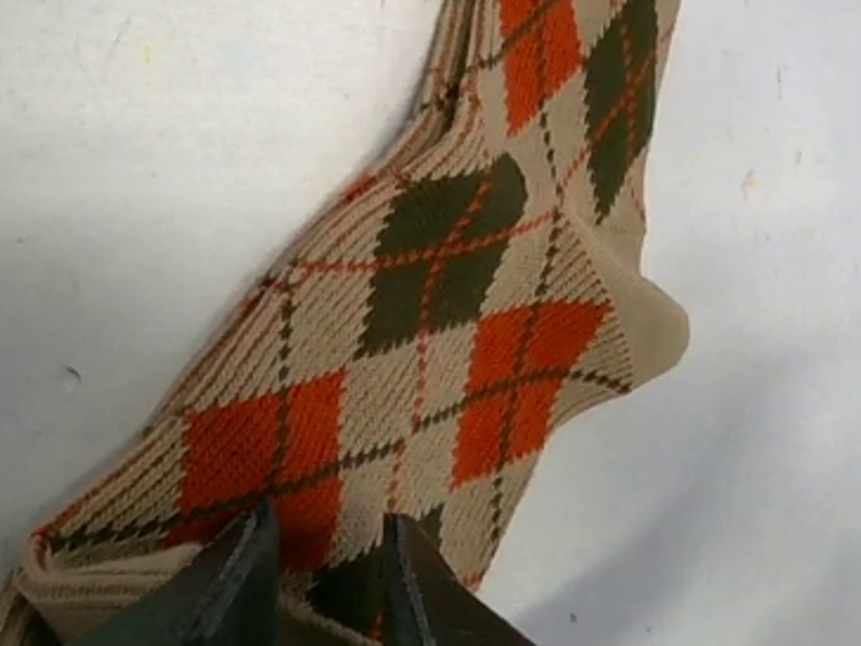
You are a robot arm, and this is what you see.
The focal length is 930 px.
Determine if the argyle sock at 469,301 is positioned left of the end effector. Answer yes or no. No
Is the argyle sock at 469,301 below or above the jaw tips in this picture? Above
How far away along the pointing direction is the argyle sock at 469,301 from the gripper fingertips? About 2.1 inches
